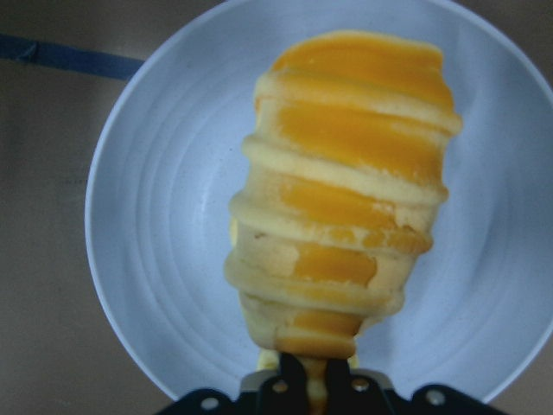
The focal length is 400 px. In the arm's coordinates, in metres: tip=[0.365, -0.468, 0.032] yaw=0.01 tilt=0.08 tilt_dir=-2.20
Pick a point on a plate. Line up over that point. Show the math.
Plate: at (473, 323)
Spot straight below the gripper: (306, 311)
Offset right in the image ≈ 0.078 m
Offset up in the image ≈ -0.004 m
Image right, in the arm's axes = (cos(yaw), sin(yaw)) = (cos(0.01), sin(0.01)) = (1.000, 0.010)
Image up, in the arm's axes = (-sin(yaw), cos(yaw)) = (-0.010, 1.000)
Move = offset right × image right + offset up × image up = 0.078 × (1.000, 0.010) + (-0.004) × (-0.010, 1.000) = (0.078, -0.003) m
New position = tip + move = (0.365, -0.468) + (0.078, -0.003) = (0.443, -0.471) m
Distance to move = √(0.078² + (-0.003)²) = 0.078 m
Lined up to begin with (within 0.02 m)? 0.078 ≥ 0.02, so no
